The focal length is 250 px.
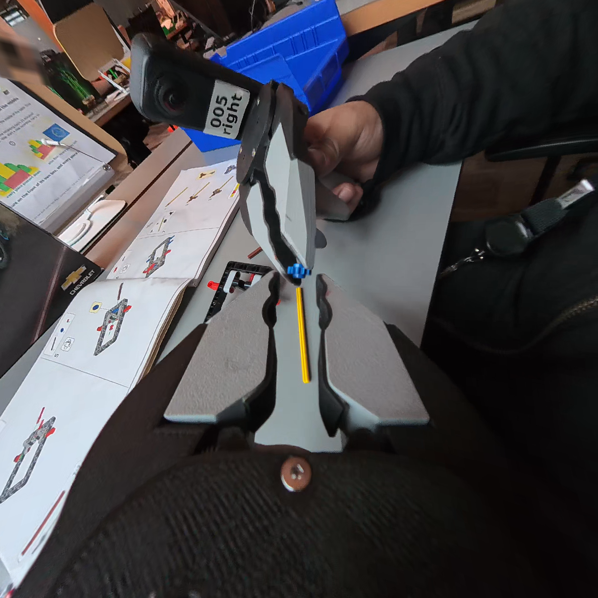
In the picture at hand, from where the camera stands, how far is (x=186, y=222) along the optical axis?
1.238 feet

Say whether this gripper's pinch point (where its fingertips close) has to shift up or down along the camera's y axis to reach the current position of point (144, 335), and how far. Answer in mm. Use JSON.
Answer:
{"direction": "down", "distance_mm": 54}

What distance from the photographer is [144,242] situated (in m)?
0.398

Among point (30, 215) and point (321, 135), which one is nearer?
point (321, 135)

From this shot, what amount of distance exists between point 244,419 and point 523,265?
225 mm

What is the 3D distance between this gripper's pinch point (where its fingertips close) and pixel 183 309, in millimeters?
182

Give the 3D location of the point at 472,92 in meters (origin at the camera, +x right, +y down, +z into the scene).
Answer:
(0.144, -0.171, 0.208)

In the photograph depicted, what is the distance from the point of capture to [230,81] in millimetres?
185

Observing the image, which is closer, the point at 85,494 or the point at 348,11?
the point at 85,494

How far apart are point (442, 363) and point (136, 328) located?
30.9 cm

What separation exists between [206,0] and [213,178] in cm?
74.6

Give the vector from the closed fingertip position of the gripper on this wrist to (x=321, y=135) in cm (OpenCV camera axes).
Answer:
(1.8, -11.0, 4.0)

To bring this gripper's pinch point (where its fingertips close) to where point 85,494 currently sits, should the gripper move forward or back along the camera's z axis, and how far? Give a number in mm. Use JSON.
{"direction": "back", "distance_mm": 102}

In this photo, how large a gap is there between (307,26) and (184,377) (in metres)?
0.638

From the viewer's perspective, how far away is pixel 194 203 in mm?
407

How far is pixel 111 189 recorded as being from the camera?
0.684 m

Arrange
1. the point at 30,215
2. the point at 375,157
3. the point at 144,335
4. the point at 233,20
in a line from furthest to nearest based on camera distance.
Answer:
the point at 233,20
the point at 30,215
the point at 144,335
the point at 375,157

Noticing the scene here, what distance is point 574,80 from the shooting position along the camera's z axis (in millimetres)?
204

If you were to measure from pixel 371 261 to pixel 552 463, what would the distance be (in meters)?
0.161

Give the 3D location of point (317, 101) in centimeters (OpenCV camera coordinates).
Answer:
(3.0, -31.7, 40.4)

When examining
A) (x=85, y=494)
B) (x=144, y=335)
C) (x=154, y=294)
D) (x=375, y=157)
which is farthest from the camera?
(x=154, y=294)

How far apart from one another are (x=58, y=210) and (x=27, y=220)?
0.106 meters

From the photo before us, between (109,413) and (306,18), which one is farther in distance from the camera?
(306,18)

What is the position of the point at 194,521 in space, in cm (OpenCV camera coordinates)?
(-1.8, 3.9, 4.4)

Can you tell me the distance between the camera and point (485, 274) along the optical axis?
0.205 metres

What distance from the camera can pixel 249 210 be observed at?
20.1cm

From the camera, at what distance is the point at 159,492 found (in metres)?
0.047
